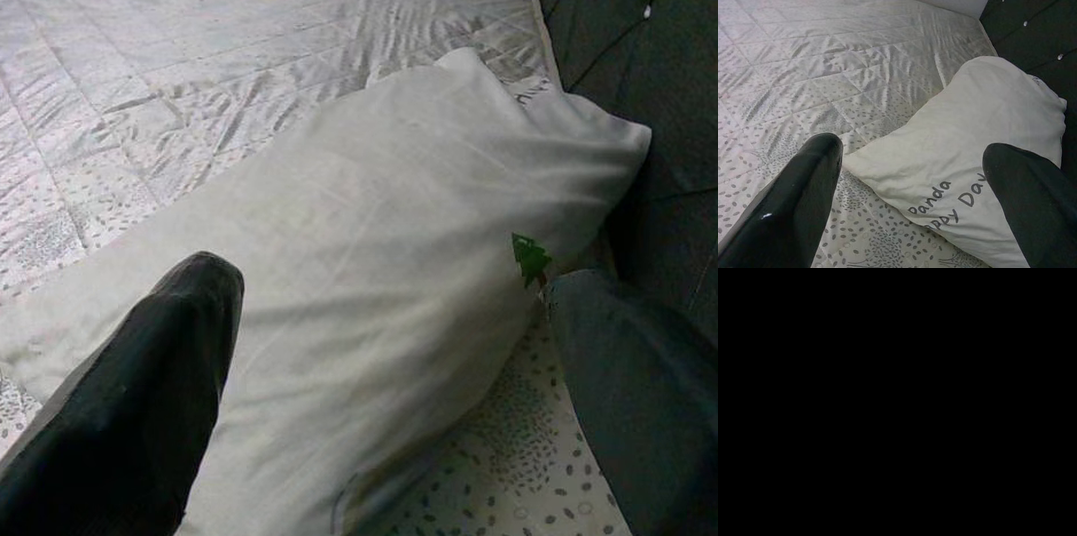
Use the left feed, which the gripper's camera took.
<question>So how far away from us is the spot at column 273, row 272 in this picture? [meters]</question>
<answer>0.326 m</answer>
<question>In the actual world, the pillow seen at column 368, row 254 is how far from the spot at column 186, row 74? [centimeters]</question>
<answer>66.1 cm</answer>
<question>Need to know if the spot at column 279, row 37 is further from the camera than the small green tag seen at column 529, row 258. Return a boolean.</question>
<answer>true</answer>
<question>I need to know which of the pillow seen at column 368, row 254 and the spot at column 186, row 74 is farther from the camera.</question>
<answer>the spot at column 186, row 74</answer>
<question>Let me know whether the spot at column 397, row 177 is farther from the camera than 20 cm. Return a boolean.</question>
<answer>true</answer>
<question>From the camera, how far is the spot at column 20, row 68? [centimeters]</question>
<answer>83.4 cm</answer>
